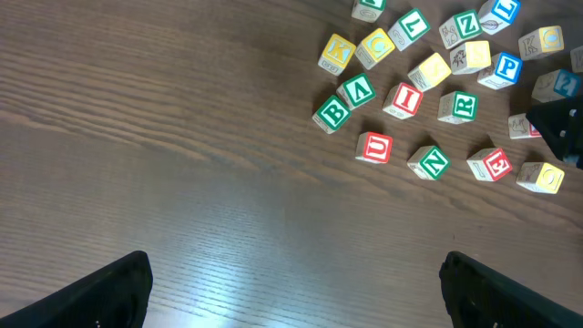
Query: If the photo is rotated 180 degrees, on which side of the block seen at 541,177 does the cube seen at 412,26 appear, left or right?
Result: Right.
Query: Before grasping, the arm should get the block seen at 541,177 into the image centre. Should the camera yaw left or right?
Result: Right.
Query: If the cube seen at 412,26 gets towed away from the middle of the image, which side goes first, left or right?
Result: Right.
